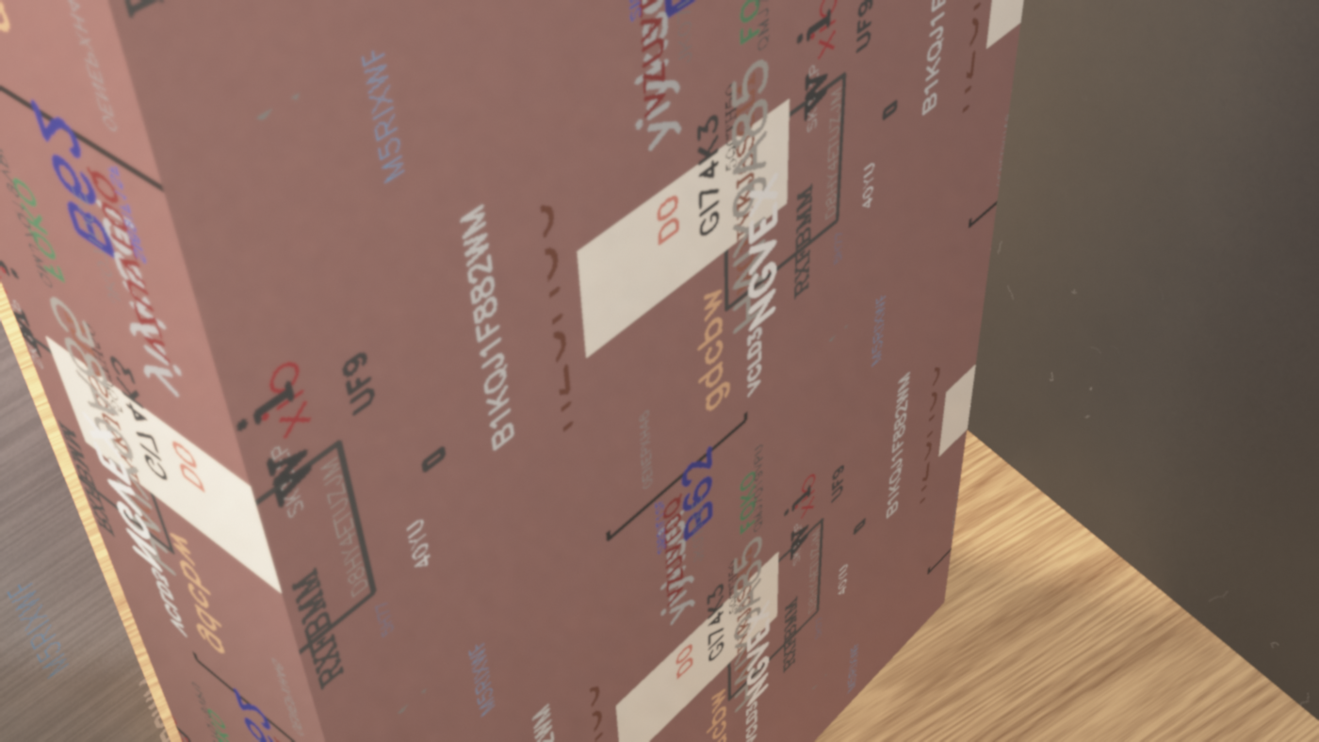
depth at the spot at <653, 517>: 30.6 centimeters
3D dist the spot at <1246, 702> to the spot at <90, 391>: 31.2 centimeters
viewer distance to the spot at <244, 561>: 23.5 centimeters
